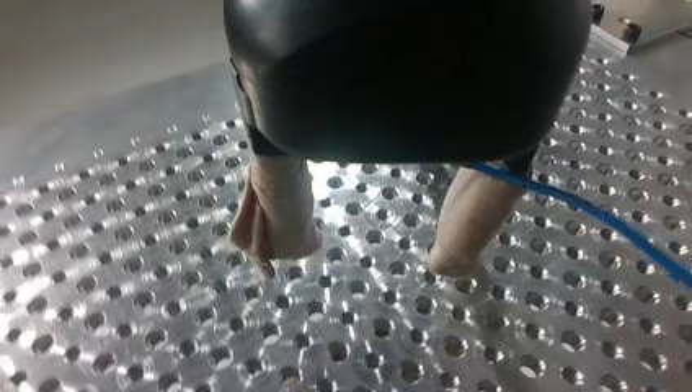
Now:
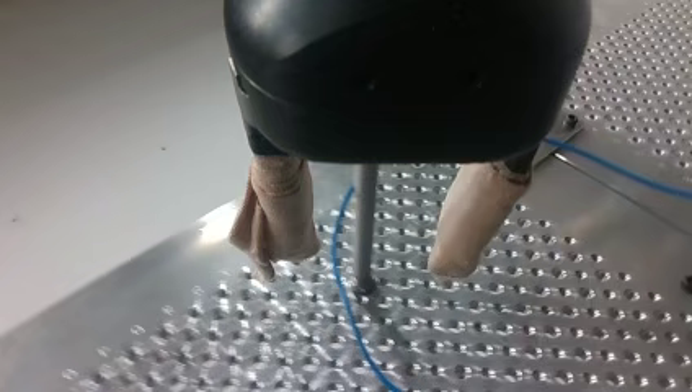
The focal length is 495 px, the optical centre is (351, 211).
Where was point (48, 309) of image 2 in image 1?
[98, 105]
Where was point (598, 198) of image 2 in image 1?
out of view
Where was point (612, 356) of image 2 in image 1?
out of view
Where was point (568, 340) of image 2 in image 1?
[661, 207]
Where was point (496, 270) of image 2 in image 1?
[582, 131]
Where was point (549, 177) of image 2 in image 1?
[671, 53]
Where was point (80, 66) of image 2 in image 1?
out of view
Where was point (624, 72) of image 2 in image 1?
out of view
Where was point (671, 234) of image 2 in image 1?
out of view
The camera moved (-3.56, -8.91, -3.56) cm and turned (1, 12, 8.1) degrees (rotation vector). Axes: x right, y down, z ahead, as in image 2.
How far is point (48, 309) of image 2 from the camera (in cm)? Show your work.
In image 1: (98, 105)
Lens distortion: small
Corrected for the turn = (98, 105) rotated by (-1, -12, -8.1) degrees = (-64, 149)
Parallax in y = 149 − 309 = -160 px
Pixels from centre = 149 − 211 = -62 px
Depth = (focal length × move down − pixels from centre × move ahead) / parallax = (495 × (-8.91) − (-62) × (-3.56)) / (-160) = (-4410.45 − 220.72) / (-160) = -4631.17 / (-160) = 28.9 cm
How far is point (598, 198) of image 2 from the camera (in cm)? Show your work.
In image 1: out of view, so can't triangulate
Estimated depth ≈ 36.6 cm
